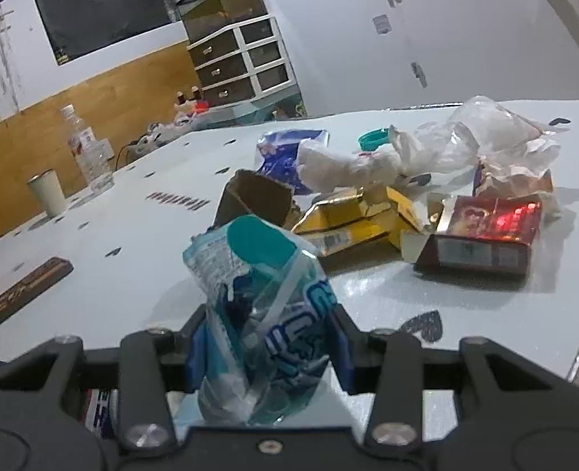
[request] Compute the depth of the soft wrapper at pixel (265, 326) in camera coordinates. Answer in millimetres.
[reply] Its depth is about 120 mm.
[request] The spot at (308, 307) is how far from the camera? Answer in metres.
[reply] It's about 0.124 m away.
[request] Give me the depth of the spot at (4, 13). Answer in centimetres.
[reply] About 126.9 cm from the camera.
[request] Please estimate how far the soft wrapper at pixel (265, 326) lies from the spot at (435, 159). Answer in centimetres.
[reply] Roughly 29.8 cm.
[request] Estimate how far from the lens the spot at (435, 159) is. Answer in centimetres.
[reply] 36.5 cm, roughly.
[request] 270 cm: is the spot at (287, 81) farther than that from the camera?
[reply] no
